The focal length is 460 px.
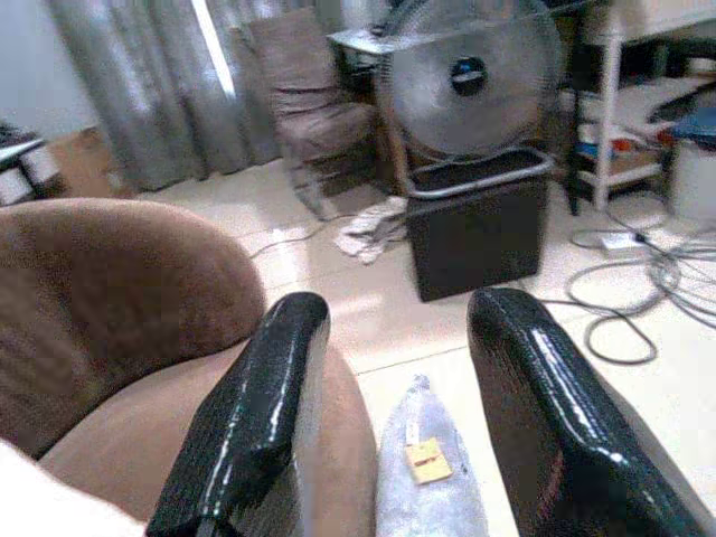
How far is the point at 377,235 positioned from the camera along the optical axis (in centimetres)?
165.8

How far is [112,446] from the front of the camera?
26.77 inches

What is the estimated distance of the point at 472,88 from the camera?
111.9 cm

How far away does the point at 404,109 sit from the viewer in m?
1.179

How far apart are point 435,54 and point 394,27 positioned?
12.7cm

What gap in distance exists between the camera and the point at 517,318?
0.262ft

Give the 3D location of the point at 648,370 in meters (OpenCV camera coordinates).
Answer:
(0.620, 0.223, 0.988)

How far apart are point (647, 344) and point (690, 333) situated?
0.334 feet

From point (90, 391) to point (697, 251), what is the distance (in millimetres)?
1517

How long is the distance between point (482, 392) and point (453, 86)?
3.775ft

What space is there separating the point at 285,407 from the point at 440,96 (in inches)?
46.90

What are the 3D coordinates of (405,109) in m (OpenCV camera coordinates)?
(0.112, -0.411, 1.179)

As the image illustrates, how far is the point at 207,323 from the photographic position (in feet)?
2.621

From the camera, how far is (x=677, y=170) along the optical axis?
4.439 feet

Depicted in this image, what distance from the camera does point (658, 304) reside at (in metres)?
1.142

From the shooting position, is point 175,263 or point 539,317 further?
point 175,263

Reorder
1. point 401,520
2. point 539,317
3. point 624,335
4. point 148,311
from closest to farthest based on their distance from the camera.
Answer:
point 539,317 → point 401,520 → point 148,311 → point 624,335

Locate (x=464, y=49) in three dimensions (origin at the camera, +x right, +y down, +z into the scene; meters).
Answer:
(0.250, -0.533, 1.112)

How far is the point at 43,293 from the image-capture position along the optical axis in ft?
2.390

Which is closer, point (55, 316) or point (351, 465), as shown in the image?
point (351, 465)

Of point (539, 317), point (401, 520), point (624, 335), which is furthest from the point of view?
point (624, 335)

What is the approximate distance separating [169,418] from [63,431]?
201mm
